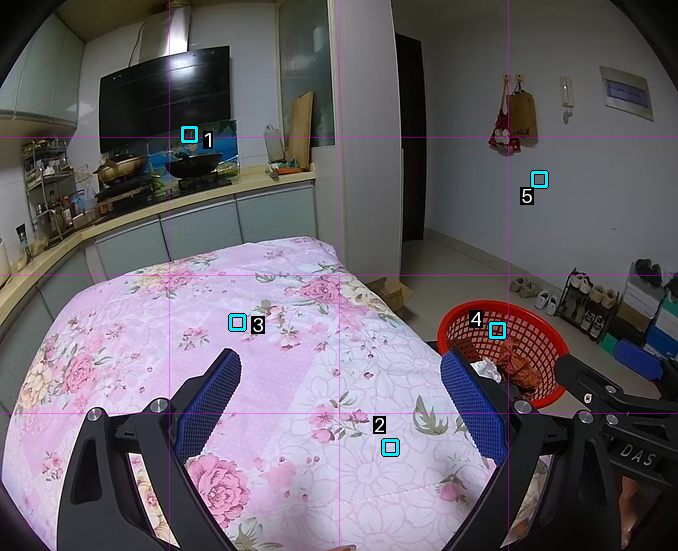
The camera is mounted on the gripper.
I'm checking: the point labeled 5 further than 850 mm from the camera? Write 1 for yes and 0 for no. 1
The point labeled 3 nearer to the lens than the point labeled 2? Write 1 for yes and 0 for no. 0
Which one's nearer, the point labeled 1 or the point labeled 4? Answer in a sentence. That would be the point labeled 4.
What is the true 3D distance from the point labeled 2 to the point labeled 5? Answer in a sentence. The distance is about 1944 mm.
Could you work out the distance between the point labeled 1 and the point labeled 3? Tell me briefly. Roughly 1519 mm.
